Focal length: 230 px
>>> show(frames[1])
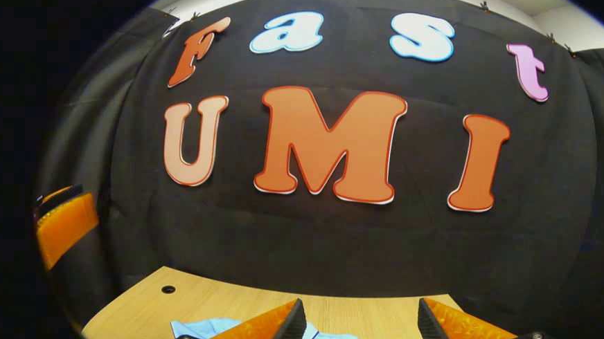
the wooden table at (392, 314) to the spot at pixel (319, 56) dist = 80.6 cm
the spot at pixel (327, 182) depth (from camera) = 51.8 cm
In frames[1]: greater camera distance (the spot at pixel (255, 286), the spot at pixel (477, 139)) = the spot at pixel (255, 286)
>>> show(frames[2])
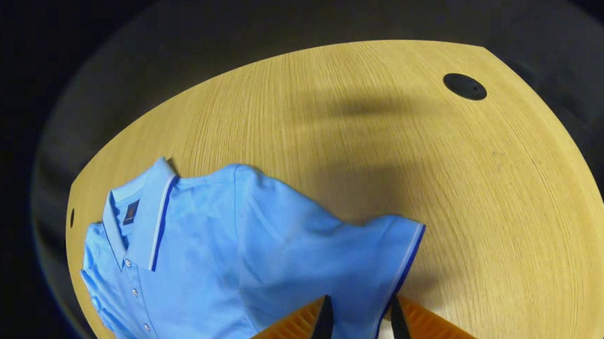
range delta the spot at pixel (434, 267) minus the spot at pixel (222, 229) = -5.1 cm
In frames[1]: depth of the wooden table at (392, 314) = 43.0 cm
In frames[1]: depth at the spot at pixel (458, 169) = 44.9 cm
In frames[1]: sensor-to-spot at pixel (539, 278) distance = 28.1 cm
